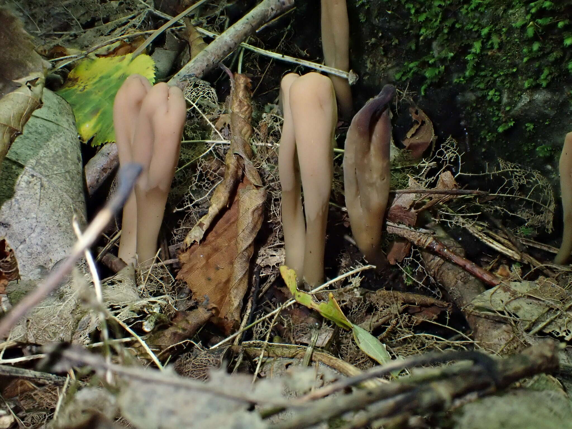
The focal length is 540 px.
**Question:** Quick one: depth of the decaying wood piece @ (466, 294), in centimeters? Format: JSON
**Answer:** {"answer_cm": 13.8}

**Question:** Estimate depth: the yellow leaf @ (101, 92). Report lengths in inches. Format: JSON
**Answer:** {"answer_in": 6.5}

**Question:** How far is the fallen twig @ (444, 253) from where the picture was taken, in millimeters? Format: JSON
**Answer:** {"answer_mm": 144}

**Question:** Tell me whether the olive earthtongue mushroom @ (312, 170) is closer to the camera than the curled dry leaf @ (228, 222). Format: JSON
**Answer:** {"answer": true}

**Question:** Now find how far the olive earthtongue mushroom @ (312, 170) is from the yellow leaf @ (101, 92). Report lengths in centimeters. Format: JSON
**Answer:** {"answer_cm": 7.9}

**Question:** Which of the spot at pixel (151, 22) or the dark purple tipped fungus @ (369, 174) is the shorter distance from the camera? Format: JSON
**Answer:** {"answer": "dark purple tipped fungus @ (369, 174)"}

